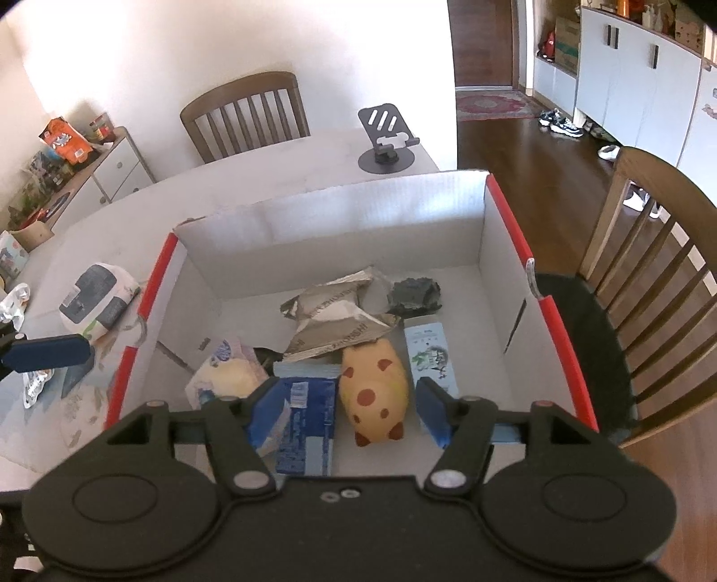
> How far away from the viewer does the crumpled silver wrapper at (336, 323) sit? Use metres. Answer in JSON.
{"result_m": 0.255}
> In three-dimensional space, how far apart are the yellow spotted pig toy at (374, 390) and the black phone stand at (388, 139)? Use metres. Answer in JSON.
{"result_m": 0.339}
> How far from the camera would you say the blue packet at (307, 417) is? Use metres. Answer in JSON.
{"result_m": 0.230}
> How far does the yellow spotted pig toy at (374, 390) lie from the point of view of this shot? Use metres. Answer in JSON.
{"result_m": 0.208}
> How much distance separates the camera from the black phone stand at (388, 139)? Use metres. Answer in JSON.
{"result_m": 0.404}
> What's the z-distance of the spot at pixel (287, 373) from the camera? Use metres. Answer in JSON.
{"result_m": 0.241}
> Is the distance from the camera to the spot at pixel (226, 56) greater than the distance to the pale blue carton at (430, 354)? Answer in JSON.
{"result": true}
